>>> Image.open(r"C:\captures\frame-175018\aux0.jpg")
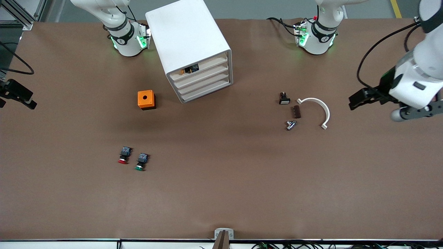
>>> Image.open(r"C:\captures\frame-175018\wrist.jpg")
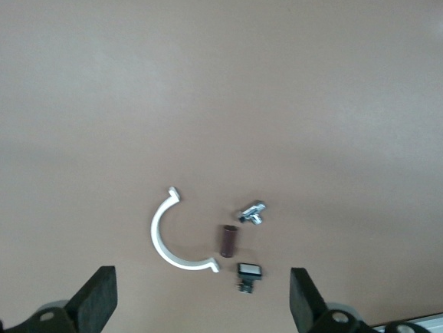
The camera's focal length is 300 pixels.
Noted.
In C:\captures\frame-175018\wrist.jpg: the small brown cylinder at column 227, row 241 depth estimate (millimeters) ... 602
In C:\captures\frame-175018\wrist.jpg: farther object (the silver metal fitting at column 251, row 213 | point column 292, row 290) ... silver metal fitting at column 251, row 213
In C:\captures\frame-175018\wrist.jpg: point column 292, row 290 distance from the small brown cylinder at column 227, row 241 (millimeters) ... 460
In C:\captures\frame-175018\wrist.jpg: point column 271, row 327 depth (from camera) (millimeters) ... 662
